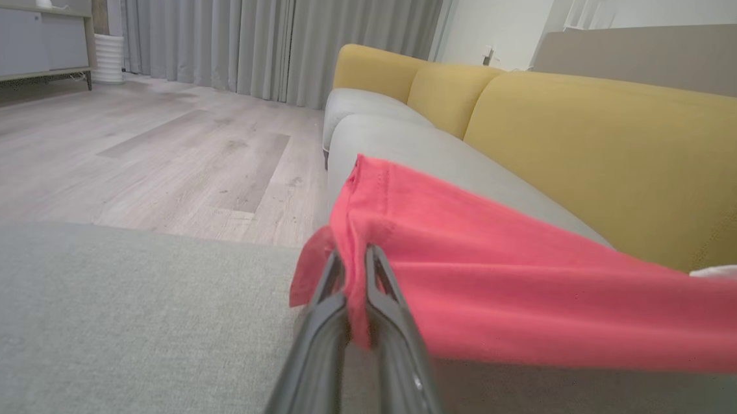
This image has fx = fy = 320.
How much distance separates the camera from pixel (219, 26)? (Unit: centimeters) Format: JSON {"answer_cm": 293.9}
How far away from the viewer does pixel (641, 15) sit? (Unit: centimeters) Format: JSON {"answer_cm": 127.3}
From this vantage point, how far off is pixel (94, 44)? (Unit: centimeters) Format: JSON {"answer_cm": 209.5}
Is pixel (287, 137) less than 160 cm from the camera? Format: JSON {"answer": false}
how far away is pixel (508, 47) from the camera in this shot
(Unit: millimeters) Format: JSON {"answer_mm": 1850}
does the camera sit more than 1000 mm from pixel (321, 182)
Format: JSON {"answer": true}
